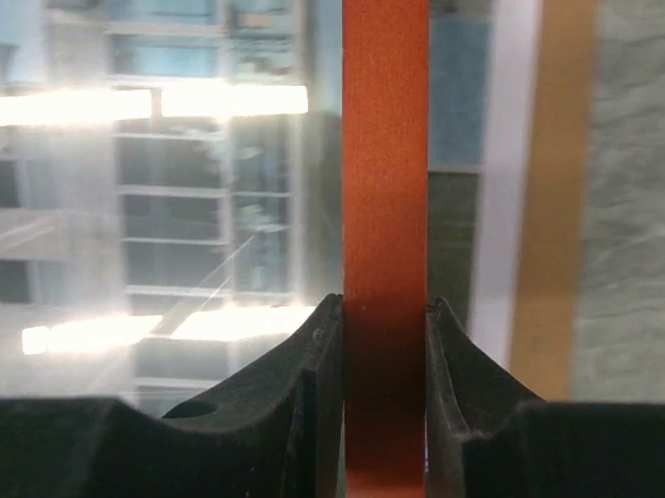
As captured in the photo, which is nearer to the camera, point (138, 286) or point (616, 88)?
point (616, 88)

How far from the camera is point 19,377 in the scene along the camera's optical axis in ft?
0.72

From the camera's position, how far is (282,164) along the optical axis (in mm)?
189

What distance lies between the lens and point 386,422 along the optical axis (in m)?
0.13

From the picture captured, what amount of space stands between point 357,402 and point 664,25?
6.07 inches

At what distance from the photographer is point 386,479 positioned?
0.14 meters

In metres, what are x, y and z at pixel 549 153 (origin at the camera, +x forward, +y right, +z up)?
(0.176, 0.073, 0.032)

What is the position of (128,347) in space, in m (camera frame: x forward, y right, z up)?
(0.213, -0.074, -0.036)

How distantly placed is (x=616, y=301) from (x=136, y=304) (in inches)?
6.86

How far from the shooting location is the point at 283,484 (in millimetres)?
72

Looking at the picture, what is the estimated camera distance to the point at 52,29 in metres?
0.19

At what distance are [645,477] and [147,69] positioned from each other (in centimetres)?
19.0

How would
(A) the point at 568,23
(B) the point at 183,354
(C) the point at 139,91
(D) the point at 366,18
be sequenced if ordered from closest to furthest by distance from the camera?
1. (D) the point at 366,18
2. (A) the point at 568,23
3. (C) the point at 139,91
4. (B) the point at 183,354

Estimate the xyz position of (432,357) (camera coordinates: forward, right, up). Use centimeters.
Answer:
(10.2, 1.9, -2.0)

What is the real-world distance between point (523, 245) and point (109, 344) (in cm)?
15.4

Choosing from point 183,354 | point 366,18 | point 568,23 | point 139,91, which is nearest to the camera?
point 366,18

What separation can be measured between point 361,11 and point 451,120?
65 millimetres

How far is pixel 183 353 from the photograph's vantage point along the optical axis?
0.692ft

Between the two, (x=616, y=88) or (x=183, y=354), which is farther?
(x=183, y=354)

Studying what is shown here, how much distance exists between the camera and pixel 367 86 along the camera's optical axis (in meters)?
0.12

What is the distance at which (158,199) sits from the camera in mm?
197

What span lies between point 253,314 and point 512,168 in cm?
10.5

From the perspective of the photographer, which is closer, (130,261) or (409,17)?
(409,17)
